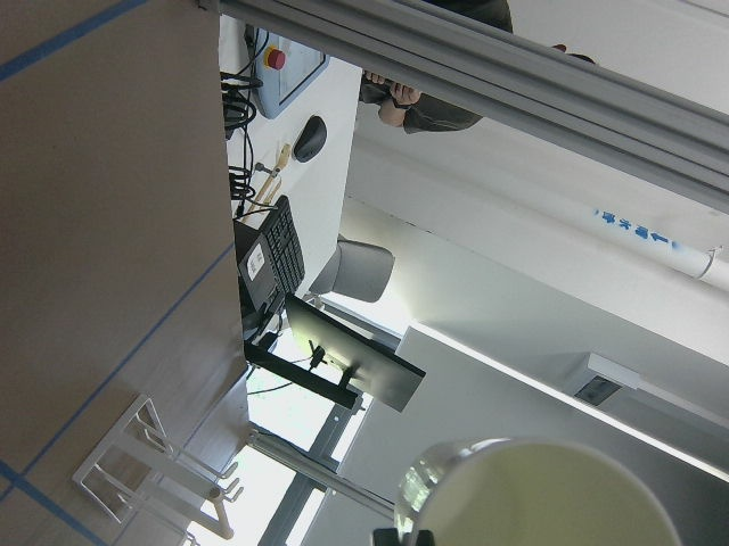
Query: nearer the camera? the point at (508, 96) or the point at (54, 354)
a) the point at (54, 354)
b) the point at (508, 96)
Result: b
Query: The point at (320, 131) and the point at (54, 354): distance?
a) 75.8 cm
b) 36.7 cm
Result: a
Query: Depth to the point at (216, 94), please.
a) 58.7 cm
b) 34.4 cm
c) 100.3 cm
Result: a
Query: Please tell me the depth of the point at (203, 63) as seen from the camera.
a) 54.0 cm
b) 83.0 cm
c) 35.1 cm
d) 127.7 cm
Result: a
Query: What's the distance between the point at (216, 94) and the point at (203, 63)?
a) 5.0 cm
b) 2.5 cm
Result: a
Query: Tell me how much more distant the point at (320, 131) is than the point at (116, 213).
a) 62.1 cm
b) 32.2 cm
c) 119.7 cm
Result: a
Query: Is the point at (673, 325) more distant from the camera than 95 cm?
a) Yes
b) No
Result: a
